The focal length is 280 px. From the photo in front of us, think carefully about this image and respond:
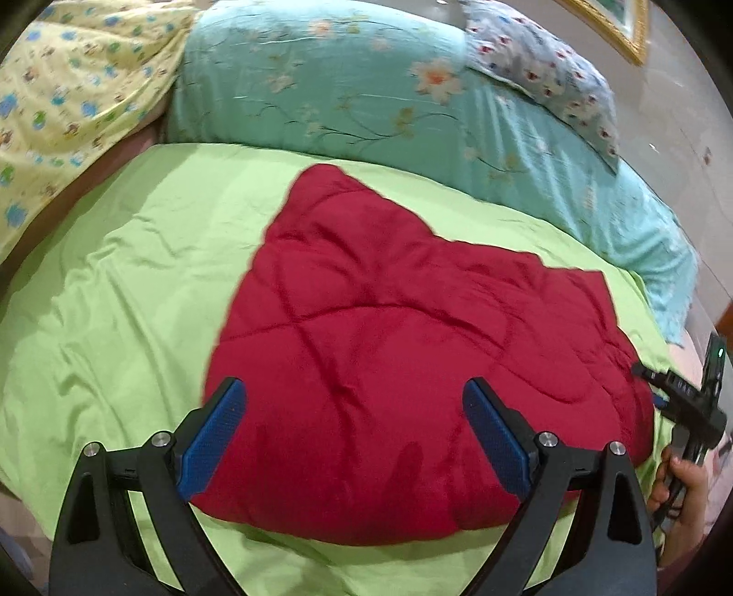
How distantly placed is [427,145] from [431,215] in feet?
0.54

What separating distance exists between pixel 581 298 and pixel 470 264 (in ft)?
0.54

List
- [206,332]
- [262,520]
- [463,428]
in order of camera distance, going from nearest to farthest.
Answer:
[262,520] → [463,428] → [206,332]

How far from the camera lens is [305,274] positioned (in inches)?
8.45

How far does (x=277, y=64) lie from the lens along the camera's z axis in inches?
15.48

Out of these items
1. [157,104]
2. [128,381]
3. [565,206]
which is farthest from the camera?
[565,206]

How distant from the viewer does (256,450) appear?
0.13 meters

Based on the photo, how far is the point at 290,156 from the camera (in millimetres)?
511

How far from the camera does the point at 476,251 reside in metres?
0.30

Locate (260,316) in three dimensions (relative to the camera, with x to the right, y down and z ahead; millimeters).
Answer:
(-72, 13, 184)

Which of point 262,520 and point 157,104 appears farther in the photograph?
point 157,104

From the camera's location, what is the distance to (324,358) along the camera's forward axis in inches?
6.91

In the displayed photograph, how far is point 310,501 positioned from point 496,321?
0.20m

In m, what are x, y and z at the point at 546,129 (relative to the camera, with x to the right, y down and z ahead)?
(0.445, -0.409, 0.499)

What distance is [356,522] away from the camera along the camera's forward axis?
0.12m

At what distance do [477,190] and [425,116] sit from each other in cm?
21.4

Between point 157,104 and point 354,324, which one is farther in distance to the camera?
point 157,104

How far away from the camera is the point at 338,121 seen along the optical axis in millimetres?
484

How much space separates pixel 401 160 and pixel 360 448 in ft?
1.81

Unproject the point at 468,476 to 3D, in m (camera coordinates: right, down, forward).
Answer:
(0.062, 0.106, 0.137)

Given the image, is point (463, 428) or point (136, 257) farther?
point (136, 257)

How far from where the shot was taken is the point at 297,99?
44.8 centimetres

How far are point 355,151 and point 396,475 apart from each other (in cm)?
56.5
